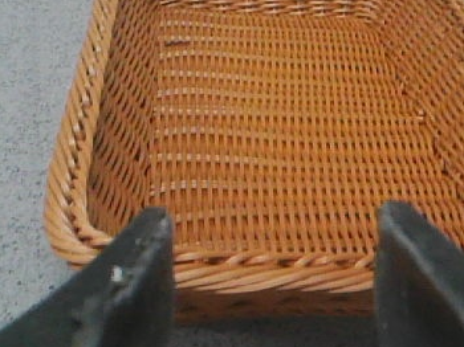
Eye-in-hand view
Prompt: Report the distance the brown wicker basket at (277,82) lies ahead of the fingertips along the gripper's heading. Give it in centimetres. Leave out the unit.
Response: 31.3

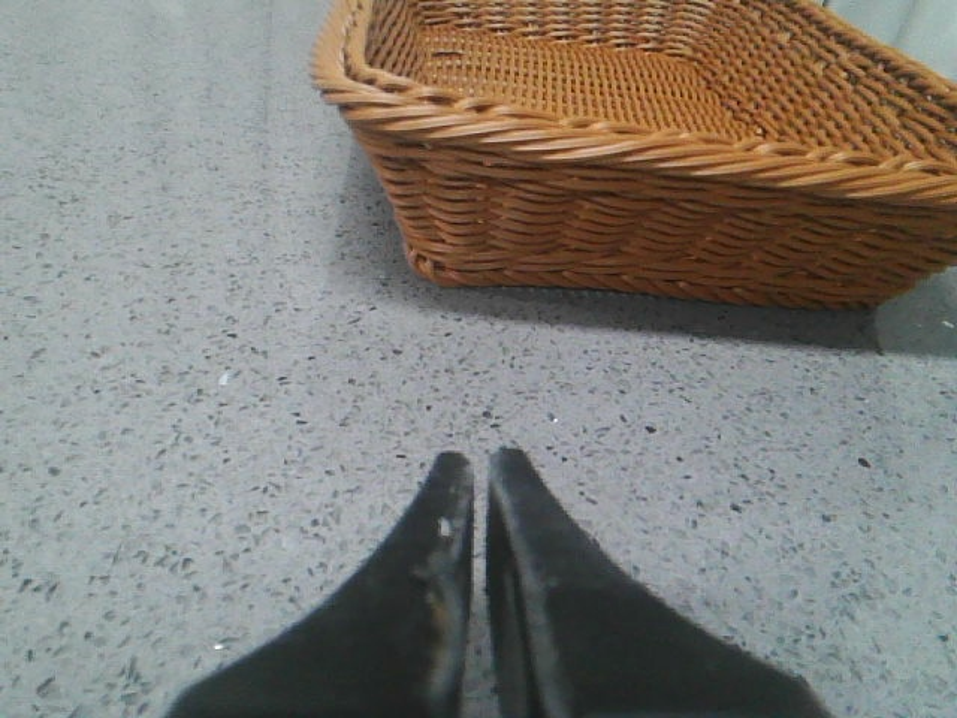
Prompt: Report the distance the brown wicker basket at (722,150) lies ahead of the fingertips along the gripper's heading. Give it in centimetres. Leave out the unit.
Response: 9.6

